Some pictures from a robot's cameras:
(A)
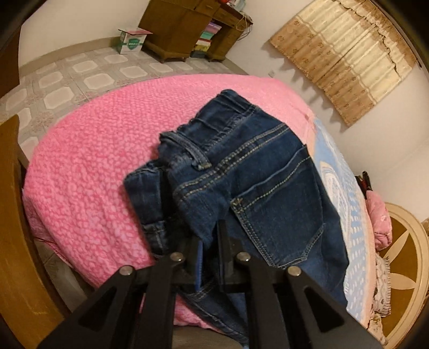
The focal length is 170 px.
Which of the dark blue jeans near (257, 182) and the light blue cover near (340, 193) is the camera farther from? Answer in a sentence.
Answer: Comparing the dark blue jeans near (257, 182) with the light blue cover near (340, 193), the object at greater depth is the light blue cover.
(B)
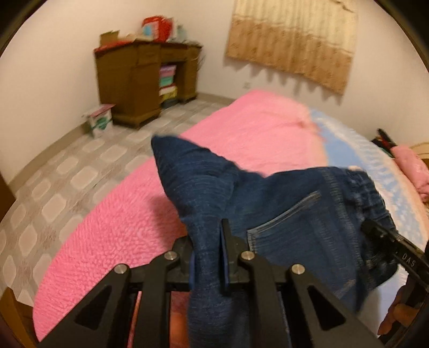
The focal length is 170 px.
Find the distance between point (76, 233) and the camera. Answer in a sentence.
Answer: In this image, the depth of point (76, 233) is roughly 15.0 centimetres.
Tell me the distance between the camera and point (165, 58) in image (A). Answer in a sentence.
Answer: The photo places point (165, 58) in image (A) at a depth of 112.1 centimetres.
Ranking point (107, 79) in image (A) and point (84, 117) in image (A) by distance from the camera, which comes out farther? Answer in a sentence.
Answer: Between point (107, 79) in image (A) and point (84, 117) in image (A), the object deeper in the scene is point (107, 79) in image (A).
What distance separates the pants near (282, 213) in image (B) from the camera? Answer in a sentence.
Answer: The camera sees the pants near (282, 213) in image (B) at a depth of 17.9 centimetres.
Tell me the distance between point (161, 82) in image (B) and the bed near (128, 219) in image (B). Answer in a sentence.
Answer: A straight line from point (161, 82) in image (B) to the bed near (128, 219) in image (B) would be 154.1 centimetres long.
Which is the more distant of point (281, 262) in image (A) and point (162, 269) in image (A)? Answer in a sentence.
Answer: Of point (281, 262) in image (A) and point (162, 269) in image (A), the one with the larger depth is point (281, 262) in image (A).
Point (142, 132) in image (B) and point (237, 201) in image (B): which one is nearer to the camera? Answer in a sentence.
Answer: Weighing point (142, 132) in image (B) against point (237, 201) in image (B) for camera distance, the nearer is point (237, 201) in image (B).
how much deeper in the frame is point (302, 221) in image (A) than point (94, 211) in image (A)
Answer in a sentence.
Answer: The additional distance from the camera to point (302, 221) in image (A), beyond point (94, 211) in image (A), is 4.6 centimetres.
